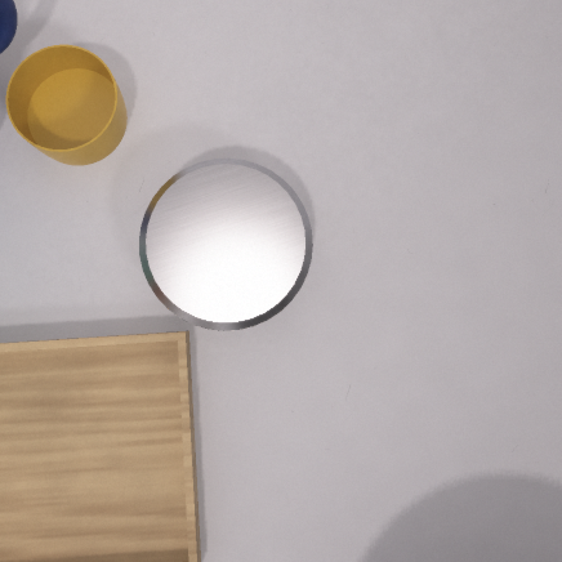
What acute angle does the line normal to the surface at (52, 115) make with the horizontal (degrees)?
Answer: 90
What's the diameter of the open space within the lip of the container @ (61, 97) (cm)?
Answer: 5
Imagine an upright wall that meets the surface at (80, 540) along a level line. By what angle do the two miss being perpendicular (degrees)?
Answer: 0
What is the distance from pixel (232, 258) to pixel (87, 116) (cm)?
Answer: 12
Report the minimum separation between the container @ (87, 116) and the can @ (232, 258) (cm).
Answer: 4
